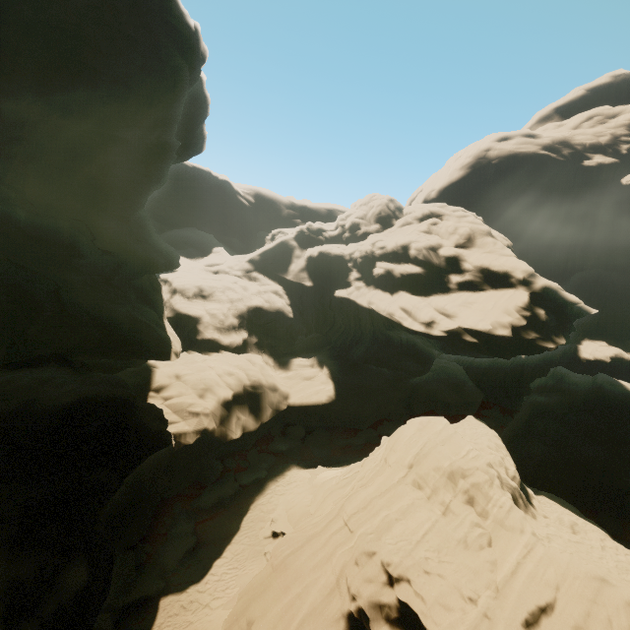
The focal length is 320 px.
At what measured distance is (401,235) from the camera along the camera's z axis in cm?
3597

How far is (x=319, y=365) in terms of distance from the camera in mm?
33312

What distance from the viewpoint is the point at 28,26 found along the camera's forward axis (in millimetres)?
14109

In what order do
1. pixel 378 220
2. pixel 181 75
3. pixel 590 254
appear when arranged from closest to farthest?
pixel 181 75
pixel 378 220
pixel 590 254

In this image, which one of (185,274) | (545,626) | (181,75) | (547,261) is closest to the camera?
(545,626)

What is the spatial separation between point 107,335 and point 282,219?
2314 inches

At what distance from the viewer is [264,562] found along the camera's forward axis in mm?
17078

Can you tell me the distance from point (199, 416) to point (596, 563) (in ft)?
67.1

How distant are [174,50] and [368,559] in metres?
28.0

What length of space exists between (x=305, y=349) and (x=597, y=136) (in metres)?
82.7

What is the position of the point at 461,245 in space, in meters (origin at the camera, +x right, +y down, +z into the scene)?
(15.15, -7.19, 32.66)

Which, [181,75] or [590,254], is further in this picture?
[590,254]

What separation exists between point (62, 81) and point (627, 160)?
3591 inches

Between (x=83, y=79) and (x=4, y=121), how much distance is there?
13.5 ft

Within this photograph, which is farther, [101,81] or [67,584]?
[101,81]

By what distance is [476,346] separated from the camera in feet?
78.5

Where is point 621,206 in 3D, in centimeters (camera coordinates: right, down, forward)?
(5543, -1966, 5694)

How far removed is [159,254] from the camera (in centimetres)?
1981

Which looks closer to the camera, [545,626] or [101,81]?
[545,626]

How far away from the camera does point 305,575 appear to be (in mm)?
12023

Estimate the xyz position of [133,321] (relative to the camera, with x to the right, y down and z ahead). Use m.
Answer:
(-9.48, 0.33, 16.44)

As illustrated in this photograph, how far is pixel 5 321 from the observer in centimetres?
1194

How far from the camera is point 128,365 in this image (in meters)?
17.4
